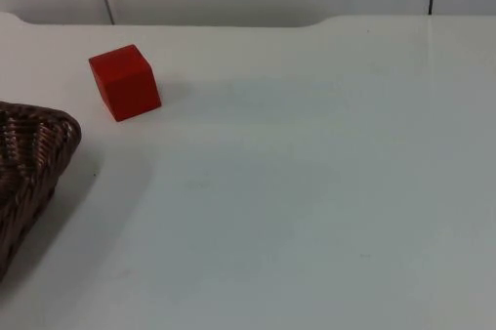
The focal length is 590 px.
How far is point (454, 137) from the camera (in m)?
0.58
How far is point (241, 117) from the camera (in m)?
0.61
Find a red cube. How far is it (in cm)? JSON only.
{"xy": [125, 81], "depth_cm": 58.2}
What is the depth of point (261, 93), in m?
0.64
